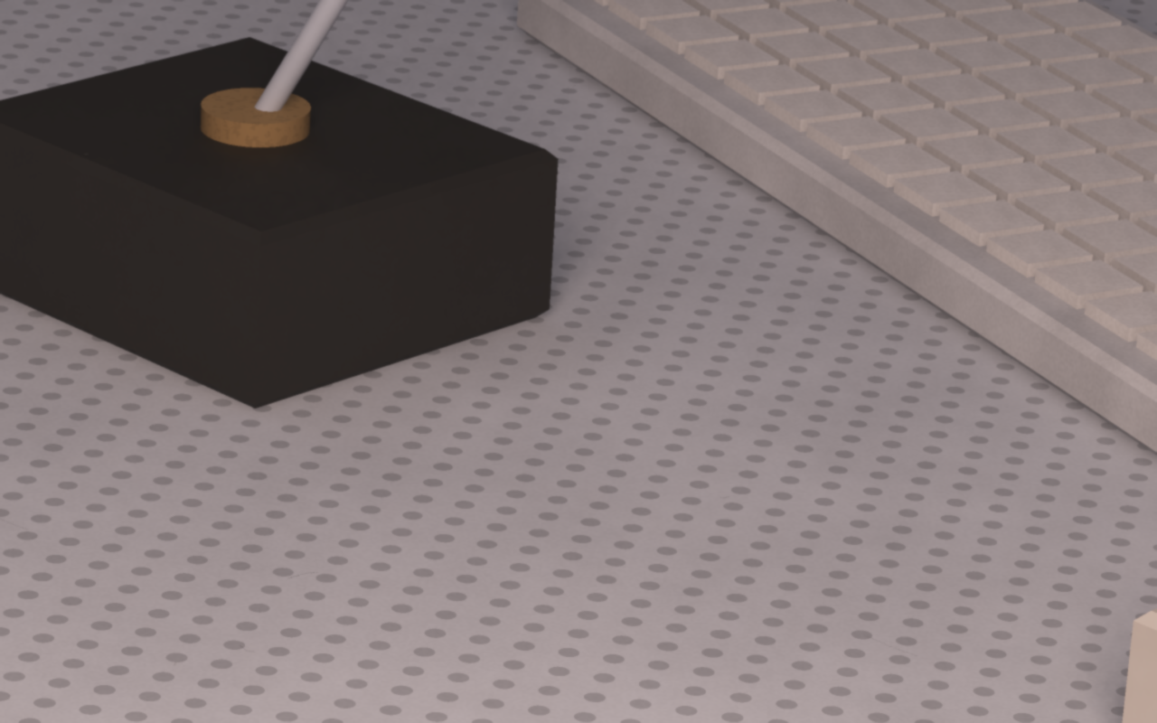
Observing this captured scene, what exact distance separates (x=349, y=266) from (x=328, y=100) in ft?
0.218

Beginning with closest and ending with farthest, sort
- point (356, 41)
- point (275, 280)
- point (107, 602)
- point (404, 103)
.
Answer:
1. point (107, 602)
2. point (275, 280)
3. point (404, 103)
4. point (356, 41)

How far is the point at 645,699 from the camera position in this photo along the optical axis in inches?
33.21

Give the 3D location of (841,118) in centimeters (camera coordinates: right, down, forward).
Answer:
(5.9, -5.5, 108.8)

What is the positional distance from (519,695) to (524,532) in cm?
6.9

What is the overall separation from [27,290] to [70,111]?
0.126 ft

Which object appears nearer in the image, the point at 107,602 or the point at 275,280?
the point at 107,602

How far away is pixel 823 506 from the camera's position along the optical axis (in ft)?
3.037

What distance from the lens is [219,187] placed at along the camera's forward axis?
96.2 cm

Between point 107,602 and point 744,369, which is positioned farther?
point 744,369

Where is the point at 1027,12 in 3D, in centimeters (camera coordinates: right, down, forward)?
(10.9, -8.5, 117.3)

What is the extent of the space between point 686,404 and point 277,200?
0.092 metres

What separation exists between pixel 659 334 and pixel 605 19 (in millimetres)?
167

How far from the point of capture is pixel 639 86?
112.9 cm

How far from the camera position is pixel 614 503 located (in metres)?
0.921

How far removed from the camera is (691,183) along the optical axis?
1.090m

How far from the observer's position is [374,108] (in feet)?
3.319

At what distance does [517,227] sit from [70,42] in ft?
0.667

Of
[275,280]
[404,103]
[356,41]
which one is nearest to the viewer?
[275,280]

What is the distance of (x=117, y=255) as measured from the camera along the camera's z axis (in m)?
0.970

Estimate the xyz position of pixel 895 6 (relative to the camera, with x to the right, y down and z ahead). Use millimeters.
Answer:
(76, -85, 1164)

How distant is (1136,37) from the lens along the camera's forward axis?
1.152 meters
